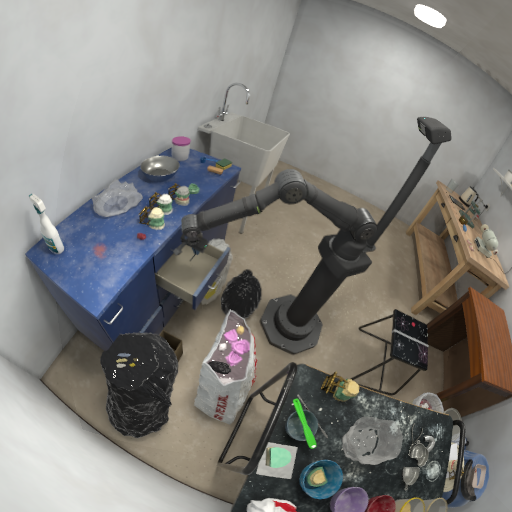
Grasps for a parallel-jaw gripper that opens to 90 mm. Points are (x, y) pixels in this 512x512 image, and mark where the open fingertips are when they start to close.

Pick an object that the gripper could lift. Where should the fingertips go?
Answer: [[275, 442], [279, 469]]

